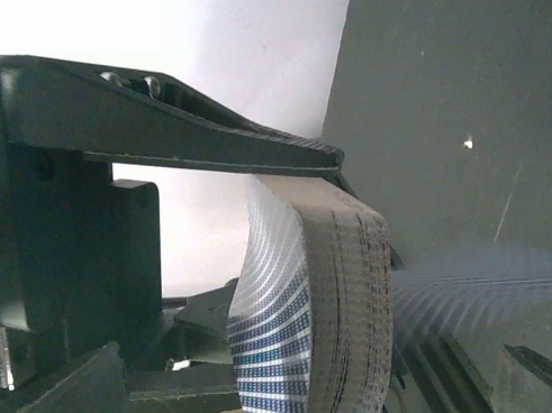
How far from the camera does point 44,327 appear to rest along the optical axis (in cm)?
12.1

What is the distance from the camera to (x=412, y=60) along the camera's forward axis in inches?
13.12

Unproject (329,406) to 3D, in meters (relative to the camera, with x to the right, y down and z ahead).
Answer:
(0.010, 0.037, 0.080)

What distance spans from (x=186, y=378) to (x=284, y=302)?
61 mm

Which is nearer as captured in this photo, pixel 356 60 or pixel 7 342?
pixel 7 342

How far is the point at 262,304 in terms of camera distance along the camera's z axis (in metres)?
0.108

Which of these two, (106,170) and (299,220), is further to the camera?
(106,170)

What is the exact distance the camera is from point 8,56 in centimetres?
10.4

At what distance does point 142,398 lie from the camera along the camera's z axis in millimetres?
124

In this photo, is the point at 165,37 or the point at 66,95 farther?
the point at 165,37

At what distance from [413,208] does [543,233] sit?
4.78 inches

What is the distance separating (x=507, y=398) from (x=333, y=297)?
4.4 cm

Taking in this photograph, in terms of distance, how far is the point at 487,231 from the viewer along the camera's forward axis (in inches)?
9.81

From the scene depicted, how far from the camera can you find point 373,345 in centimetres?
7.9

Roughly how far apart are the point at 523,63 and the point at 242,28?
0.356m

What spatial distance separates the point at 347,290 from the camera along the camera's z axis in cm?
7.7

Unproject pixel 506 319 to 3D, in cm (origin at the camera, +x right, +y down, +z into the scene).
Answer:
(12.6, 6.2, 23.3)

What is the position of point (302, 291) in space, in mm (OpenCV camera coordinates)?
(5, 15, 78)

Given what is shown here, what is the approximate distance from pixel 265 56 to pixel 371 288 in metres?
0.497

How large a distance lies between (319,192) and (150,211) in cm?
8.6

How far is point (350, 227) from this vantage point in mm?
77

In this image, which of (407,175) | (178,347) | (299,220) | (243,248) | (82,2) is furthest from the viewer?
(243,248)

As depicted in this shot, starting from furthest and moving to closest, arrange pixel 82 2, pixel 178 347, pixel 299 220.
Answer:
pixel 82 2 > pixel 178 347 > pixel 299 220
